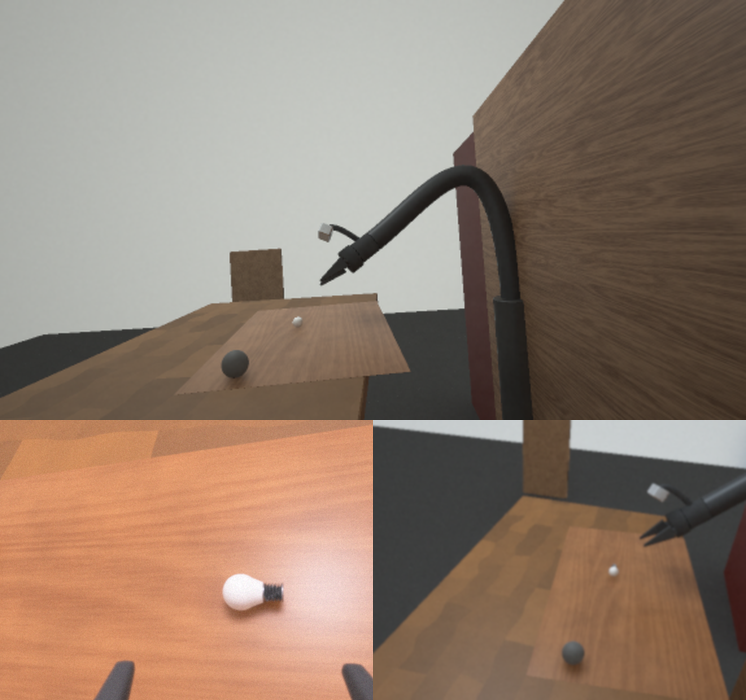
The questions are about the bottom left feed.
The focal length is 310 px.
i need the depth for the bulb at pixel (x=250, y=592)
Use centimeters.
18.0cm
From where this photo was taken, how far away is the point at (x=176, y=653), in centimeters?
19.8cm
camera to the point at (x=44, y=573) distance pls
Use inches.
10.4in
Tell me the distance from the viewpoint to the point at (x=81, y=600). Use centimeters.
24.0cm
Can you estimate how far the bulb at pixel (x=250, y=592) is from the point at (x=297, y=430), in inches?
5.9in
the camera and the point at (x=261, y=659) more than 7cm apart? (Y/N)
Y
